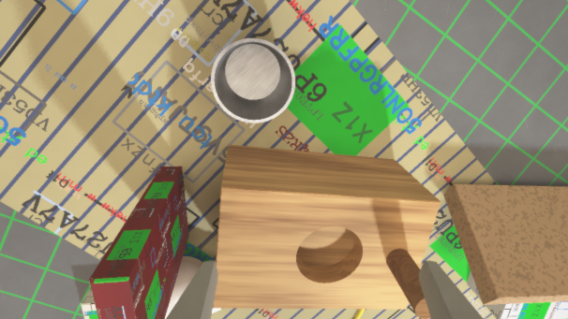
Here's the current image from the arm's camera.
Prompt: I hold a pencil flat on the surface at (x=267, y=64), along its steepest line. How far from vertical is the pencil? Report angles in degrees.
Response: 90 degrees

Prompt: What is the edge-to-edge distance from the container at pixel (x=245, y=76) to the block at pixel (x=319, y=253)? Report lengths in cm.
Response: 3 cm

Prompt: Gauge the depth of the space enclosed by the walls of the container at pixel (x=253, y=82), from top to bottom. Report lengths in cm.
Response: 4 cm

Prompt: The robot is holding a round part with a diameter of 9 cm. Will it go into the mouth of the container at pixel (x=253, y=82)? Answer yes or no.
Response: No

